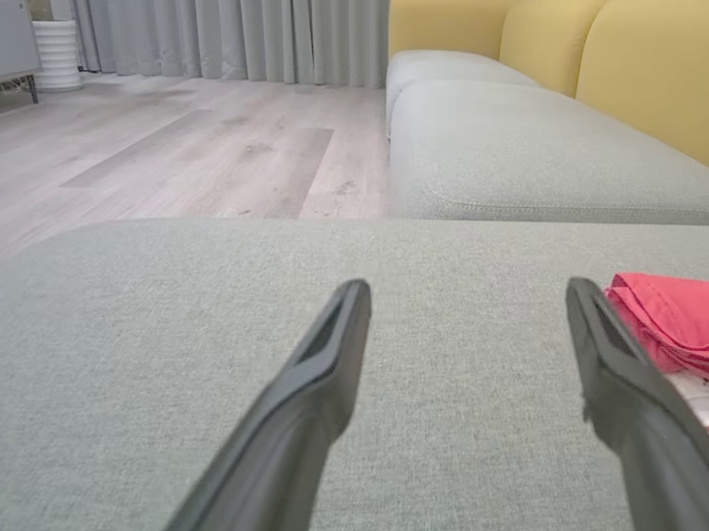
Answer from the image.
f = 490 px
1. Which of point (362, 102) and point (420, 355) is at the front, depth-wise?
point (420, 355)
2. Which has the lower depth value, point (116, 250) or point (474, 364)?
point (474, 364)
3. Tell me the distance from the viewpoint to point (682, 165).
735 millimeters
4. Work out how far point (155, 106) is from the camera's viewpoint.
2715 millimeters
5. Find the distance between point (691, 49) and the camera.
888 millimeters
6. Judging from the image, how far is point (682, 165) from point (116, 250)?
810 millimeters
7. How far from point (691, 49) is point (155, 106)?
2501 millimeters
